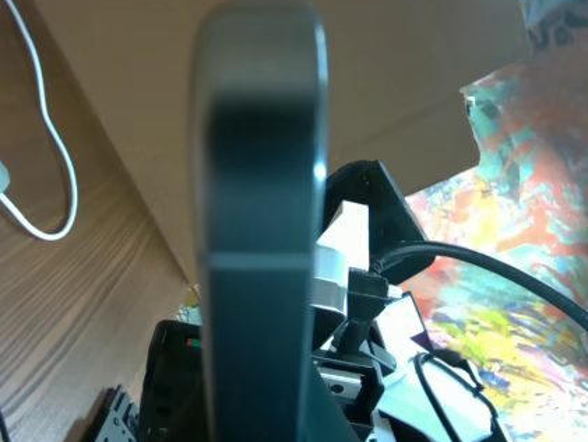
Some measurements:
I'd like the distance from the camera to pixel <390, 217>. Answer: I'd estimate 237 millimetres.
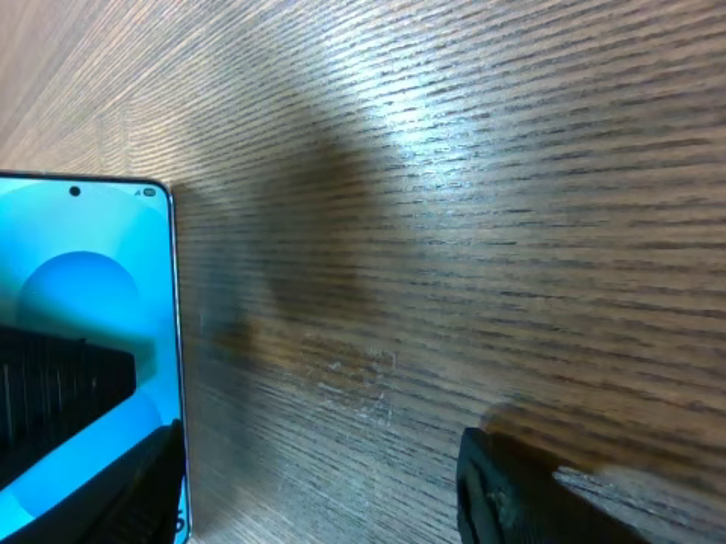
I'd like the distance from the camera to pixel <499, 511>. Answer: I'd estimate 76 millimetres.
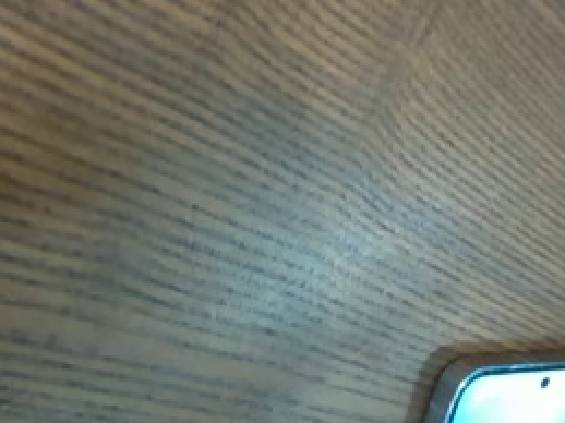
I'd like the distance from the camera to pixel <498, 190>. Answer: I'd estimate 164 millimetres.
